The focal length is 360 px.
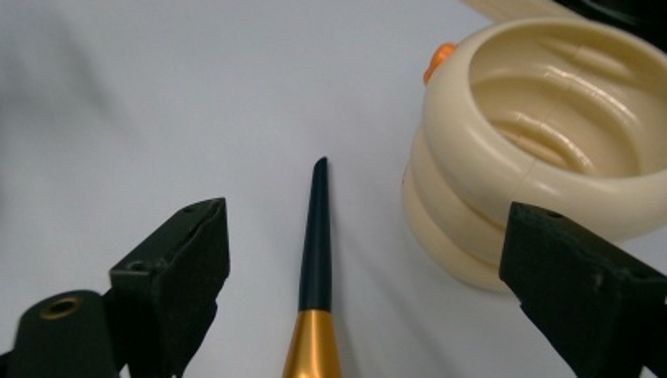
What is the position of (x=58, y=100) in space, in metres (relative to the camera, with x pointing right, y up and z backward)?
(-0.213, 0.068, -0.270)

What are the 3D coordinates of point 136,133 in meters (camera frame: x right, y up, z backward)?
(-0.140, 0.040, -0.250)

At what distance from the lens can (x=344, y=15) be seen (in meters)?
0.30

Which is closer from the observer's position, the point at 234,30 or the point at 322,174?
the point at 322,174

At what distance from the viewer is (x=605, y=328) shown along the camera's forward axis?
0.212 ft

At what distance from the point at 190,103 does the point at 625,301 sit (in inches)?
10.54

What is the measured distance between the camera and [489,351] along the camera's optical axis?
0.17m

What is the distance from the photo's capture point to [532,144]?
20.0 centimetres

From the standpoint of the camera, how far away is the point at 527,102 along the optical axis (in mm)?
185

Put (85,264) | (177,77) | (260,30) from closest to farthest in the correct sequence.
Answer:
(85,264) < (177,77) < (260,30)

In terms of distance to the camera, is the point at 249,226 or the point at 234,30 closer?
the point at 249,226

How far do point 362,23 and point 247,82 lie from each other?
0.11 m

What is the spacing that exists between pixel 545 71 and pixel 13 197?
32.3cm

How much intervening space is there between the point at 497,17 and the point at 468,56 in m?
0.20

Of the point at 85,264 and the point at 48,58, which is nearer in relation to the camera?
the point at 85,264

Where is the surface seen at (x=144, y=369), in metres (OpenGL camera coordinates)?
(-0.035, -0.033, -0.064)

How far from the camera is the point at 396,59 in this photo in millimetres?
274

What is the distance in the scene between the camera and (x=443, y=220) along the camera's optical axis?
0.515 ft

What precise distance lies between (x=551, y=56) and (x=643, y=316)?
139 mm

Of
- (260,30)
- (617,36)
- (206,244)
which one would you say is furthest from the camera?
(260,30)

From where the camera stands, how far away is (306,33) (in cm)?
29.5

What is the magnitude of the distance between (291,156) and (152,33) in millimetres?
186

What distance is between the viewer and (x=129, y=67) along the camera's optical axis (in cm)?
28.5
